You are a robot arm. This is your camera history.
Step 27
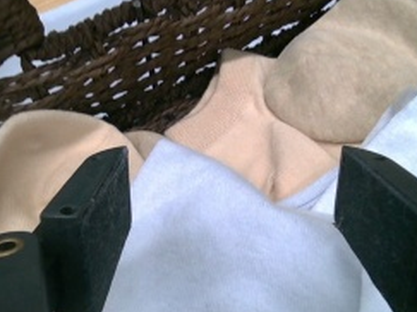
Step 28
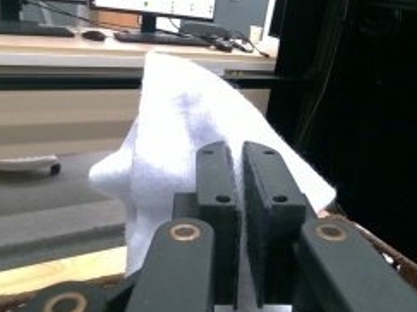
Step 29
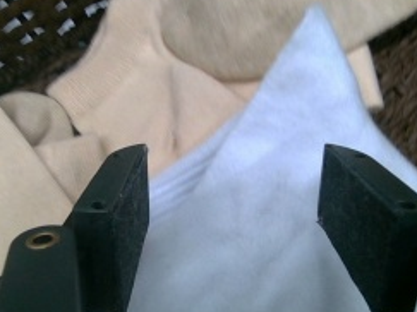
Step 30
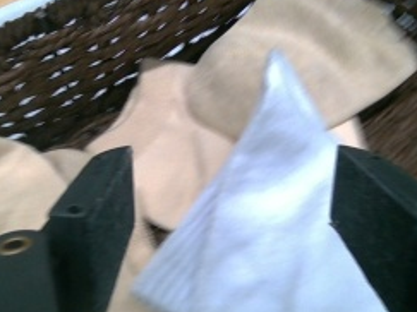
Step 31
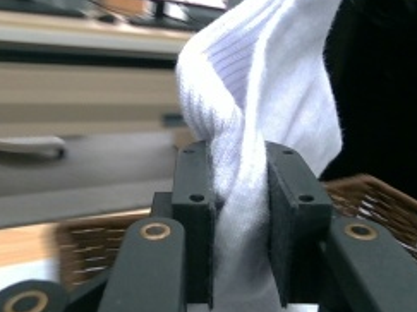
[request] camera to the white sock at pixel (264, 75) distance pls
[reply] Depth: 10.6cm.
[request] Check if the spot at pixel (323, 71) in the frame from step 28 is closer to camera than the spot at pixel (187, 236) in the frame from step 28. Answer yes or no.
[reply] no
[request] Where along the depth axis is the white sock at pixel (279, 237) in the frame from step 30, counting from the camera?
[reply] Estimated at 14.8cm.
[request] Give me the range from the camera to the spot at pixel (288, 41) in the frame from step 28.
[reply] 149.1cm from the camera.
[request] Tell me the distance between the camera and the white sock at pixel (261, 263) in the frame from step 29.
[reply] Roughly 11.2cm from the viewpoint.
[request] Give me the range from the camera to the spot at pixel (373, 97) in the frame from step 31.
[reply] The spot at pixel (373, 97) in the frame from step 31 sits about 150.5cm away.
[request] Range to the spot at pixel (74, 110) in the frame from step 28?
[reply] 141.3cm from the camera.
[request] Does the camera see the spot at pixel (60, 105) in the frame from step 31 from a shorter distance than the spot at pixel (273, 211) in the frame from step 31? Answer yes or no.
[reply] no
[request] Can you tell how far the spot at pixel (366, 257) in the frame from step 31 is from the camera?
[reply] The spot at pixel (366, 257) in the frame from step 31 sits about 6.4cm away.
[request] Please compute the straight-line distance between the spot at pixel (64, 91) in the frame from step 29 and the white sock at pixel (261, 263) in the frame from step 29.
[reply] The distance is about 9.9cm.
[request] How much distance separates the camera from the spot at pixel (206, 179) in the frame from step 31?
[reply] That's 8.7cm.
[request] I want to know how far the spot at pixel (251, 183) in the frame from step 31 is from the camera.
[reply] The spot at pixel (251, 183) in the frame from step 31 sits about 9.4cm away.
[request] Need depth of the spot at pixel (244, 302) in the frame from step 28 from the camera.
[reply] 9.4cm.
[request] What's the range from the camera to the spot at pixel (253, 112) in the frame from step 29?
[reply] Close to 12.6cm.
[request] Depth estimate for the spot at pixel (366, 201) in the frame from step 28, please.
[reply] About 152.3cm from the camera.
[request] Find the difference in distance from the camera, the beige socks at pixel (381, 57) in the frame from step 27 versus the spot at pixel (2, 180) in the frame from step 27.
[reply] Depth difference is 4.3cm.
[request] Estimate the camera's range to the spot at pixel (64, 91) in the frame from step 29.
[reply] Around 14.5cm.
